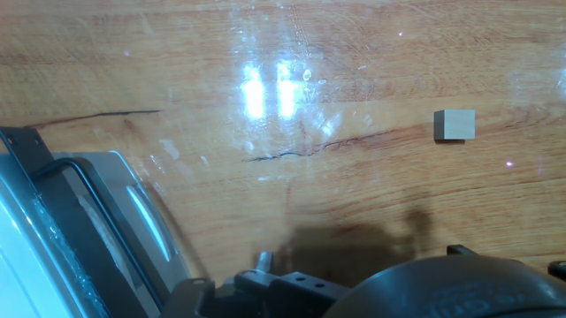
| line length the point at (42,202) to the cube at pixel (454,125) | 35.6 cm |
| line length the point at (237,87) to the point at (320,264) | 21.0 cm |
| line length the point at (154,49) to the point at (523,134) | 40.0 cm |
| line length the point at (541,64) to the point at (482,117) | 8.3 cm |
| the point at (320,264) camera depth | 43.1 cm |
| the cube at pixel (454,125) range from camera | 39.8 cm |
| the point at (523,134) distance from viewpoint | 42.6 cm |
